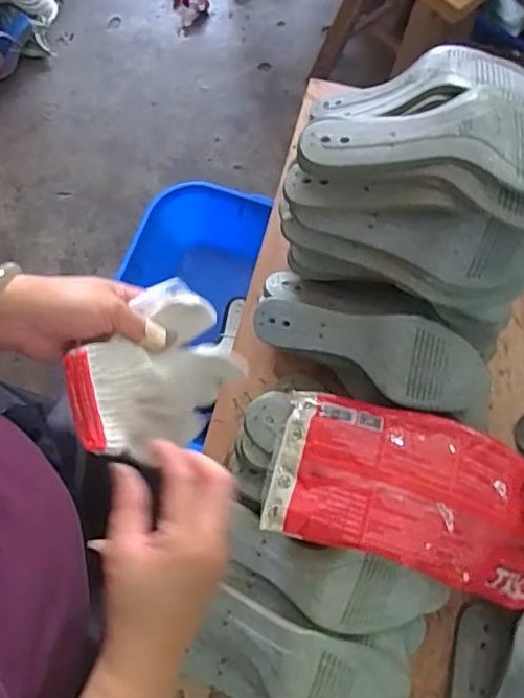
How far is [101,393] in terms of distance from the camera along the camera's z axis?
1.433 feet

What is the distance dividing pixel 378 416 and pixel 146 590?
0.28m

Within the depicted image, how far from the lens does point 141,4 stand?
1.74 meters

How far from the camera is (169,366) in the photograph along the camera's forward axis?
476 mm

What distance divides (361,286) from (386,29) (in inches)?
47.31

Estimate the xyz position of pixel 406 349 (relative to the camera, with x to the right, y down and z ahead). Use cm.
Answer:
(13.5, -0.2, 57.6)

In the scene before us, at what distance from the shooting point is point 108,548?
1.239 ft

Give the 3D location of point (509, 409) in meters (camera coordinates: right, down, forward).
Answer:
(0.278, 0.065, 0.701)

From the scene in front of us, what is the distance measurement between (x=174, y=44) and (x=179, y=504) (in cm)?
168.2

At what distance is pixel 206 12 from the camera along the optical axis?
1716mm

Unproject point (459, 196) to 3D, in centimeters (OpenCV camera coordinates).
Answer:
(16.6, -13.2, 50.9)

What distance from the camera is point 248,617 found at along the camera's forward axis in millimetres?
554

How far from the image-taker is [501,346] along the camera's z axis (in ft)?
2.35

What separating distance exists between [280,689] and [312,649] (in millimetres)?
45

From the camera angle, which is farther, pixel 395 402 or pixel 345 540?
pixel 395 402

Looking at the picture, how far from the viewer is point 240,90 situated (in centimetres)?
166.0

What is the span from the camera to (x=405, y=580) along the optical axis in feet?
1.84

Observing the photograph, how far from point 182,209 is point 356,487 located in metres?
1.02

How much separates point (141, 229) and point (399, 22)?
86.5 cm
